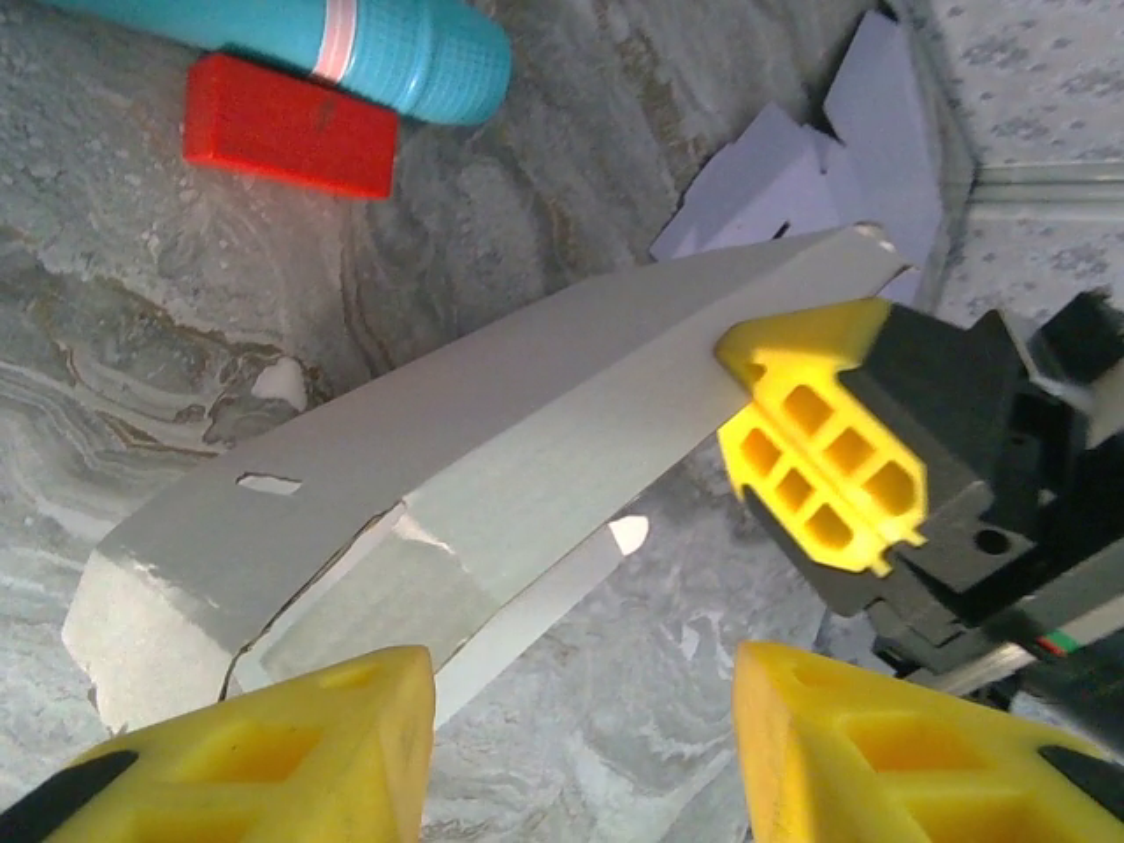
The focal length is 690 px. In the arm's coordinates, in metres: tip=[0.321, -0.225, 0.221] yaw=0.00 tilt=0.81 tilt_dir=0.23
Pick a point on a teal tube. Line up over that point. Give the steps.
Teal tube: pixel (352, 44)
Spot straight below the gripper: (433, 590)
Error right in the image ≈ 0.062 m (measured parallel to the ground, though from here the point appears left of the landing spot)
Error up in the image ≈ 0.115 m
Image right, in the arm's axes = (cos(yaw), sin(yaw)) = (cos(0.00), sin(0.00)) = (1.000, 0.000)
Image up, in the arm's axes = (-sin(yaw), cos(yaw)) = (0.000, 1.000)
Move = error right · image right + error up · image up = 0.062 · (1.000, 0.000) + 0.115 · (0.000, 1.000) = (0.062, 0.115) m
New position = tip + move = (0.321, -0.225) + (0.062, 0.115) = (0.383, -0.110) m
Length of the move = √(0.062² + 0.115²) = 0.131 m
Lined up to begin with (within 0.02 m)? 0.131 ≥ 0.02, so no
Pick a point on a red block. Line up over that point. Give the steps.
Red block: pixel (288, 127)
Spot straight below the gripper: (433, 590)
Error right in the image ≈ 0.044 m (measured parallel to the ground, though from here the point appears left of the landing spot)
Error up in the image ≈ 0.090 m
Image right, in the arm's axes = (cos(yaw), sin(yaw)) = (cos(0.00), sin(0.00)) = (1.000, 0.000)
Image up, in the arm's axes = (-sin(yaw), cos(yaw)) = (0.000, 1.000)
Move = error right · image right + error up · image up = 0.044 · (1.000, 0.000) + 0.090 · (0.000, 1.000) = (0.044, 0.090) m
New position = tip + move = (0.321, -0.225) + (0.044, 0.090) = (0.365, -0.135) m
Length of the move = √(0.044² + 0.090²) = 0.100 m
Lined up to begin with (within 0.02 m)? 0.100 ≥ 0.02, so no
